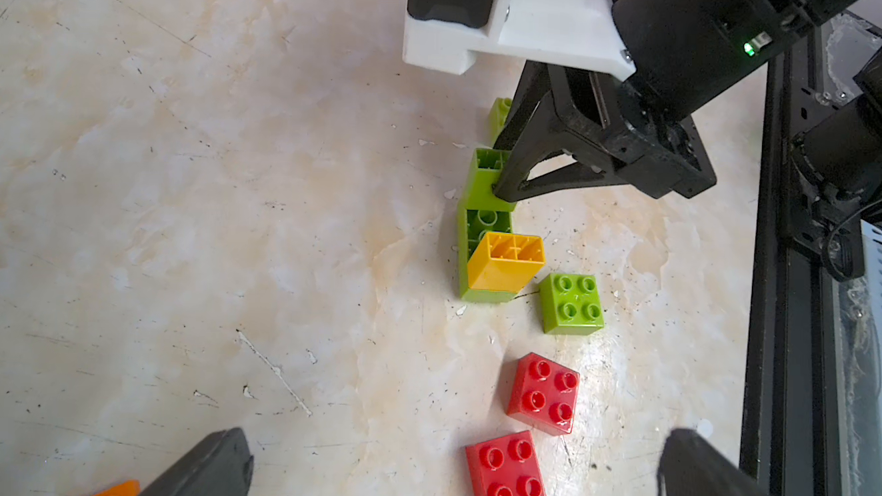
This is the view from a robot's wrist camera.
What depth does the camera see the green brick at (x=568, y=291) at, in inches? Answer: 10.9 in
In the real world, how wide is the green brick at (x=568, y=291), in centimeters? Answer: 3.6 cm
